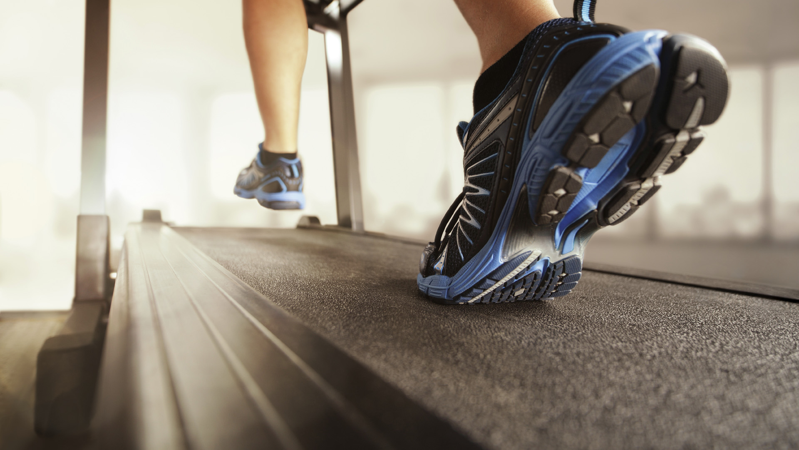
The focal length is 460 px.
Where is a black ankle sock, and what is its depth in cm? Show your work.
Pixel: (496, 78)
Edge pixels: (474, 107), (526, 37)
Size in pixels = √((526 − 474)² + (107 − 37)²) = 87 px
Real size ≈ 8.2 cm
Distance from the camera = focal length × real size ÷ size in pixels = 460 × 8.2 ÷ 87 = 43.4 cm
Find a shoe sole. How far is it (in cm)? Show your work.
Pixel: (612, 173)
Edge pixels: (473, 303), (713, 49)
Size in pixels = √((713 − 473)² + (303 − 49)²) = 349 px
Real size ≈ 24.9 cm
Distance from the camera = focal length × real size ÷ size in pixels = 460 × 24.9 ÷ 349 = 32.8 cm
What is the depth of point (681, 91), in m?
0.297
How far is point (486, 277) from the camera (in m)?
0.389
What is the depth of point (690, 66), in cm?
29.2
